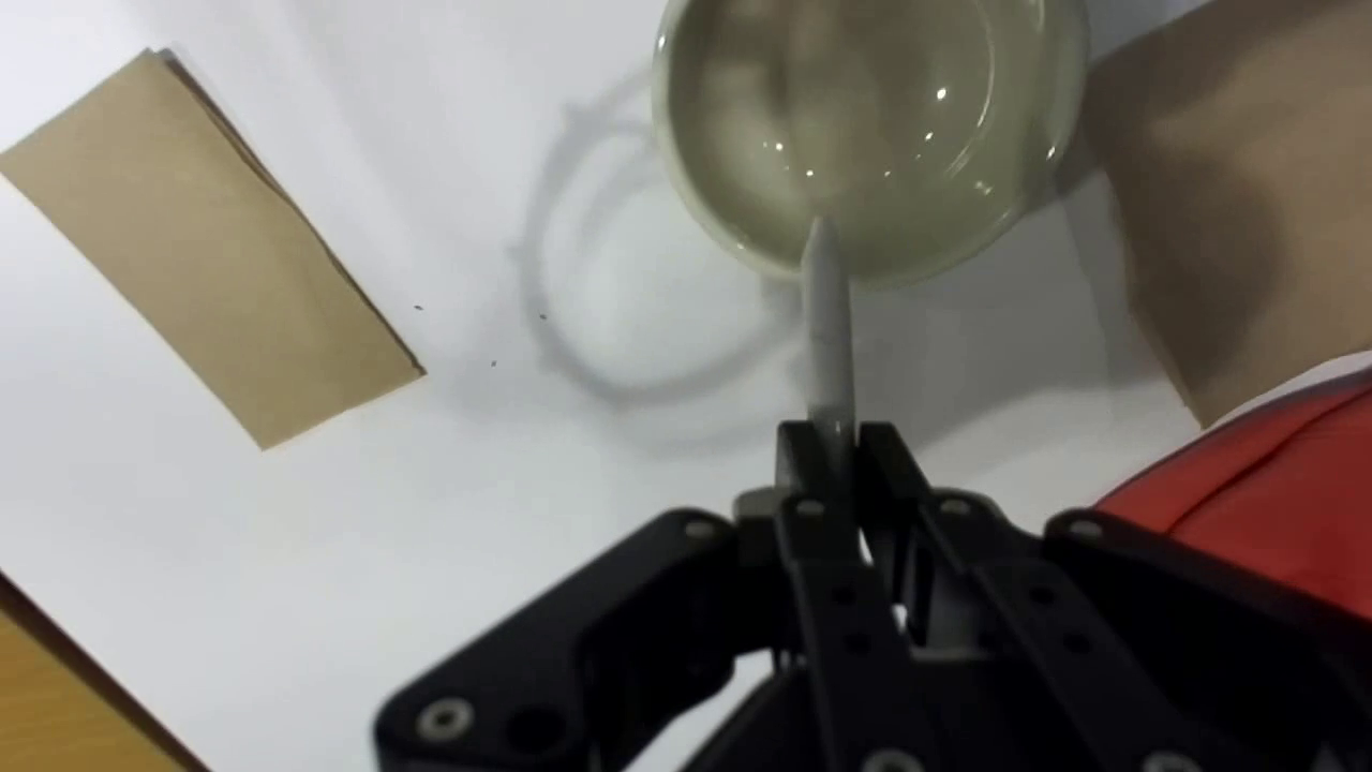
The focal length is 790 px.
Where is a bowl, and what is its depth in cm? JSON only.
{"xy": [874, 114], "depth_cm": 30.3}
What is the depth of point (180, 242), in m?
0.348
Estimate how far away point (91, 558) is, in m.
0.460
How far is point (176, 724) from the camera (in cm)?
54.2
